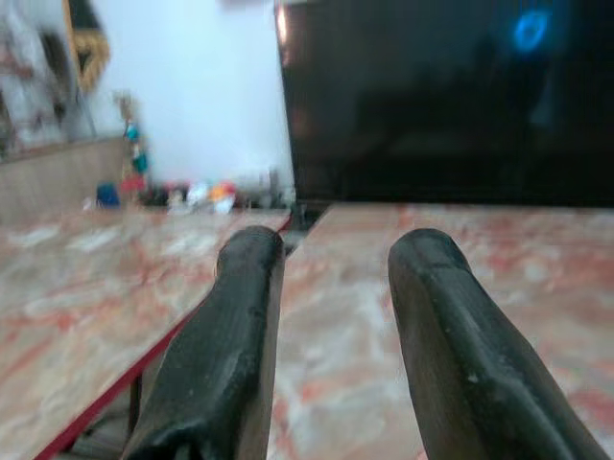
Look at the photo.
**How far from the camera would you say the point at [84, 257] is? In m, please. A rough figure will do. Tell me briefly.**
Around 0.81 metres.

**At what distance from the camera does the point at [100, 283] appear? In m, please. A rough figure will do. Tell me briefly.**
I'd estimate 0.68 metres.

**Next: the point at [377, 374] or the point at [564, 313], which is closer to the camera? Tell me briefly.**
That would be the point at [377, 374].

**Compute the depth of the point at [295, 377] in camera coordinates. In m, please. A rough figure will do. Tell me briefly.**
I'd say 0.41 metres.

**Could you work out the distance between the point at [377, 374] and the point at [564, 313]? In m, please. A rough figure will do. Tell me briefly.**
approx 0.24 metres

